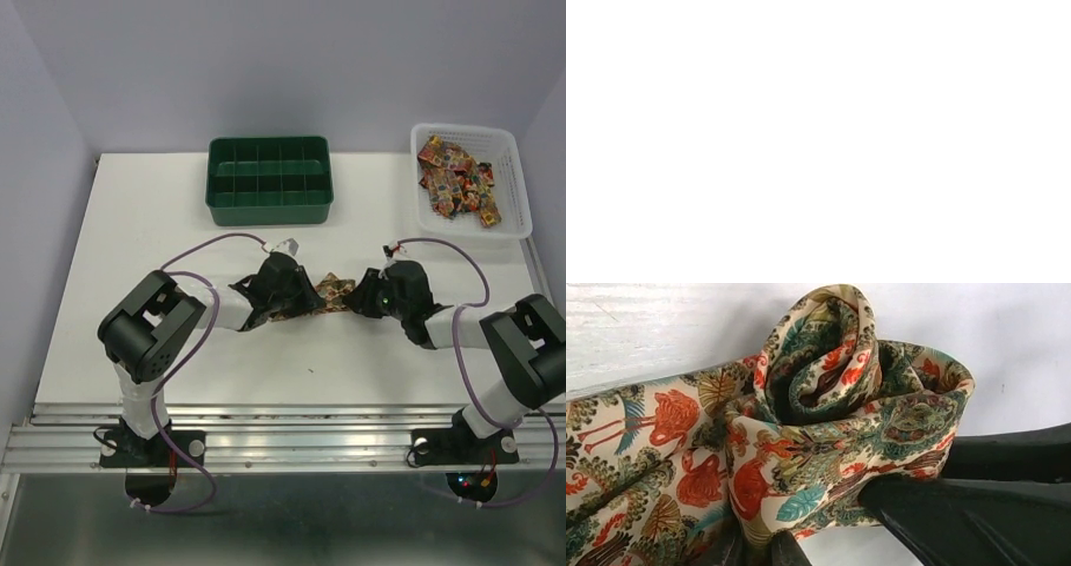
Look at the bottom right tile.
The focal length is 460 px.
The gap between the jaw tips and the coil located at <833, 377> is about 5.6 cm.
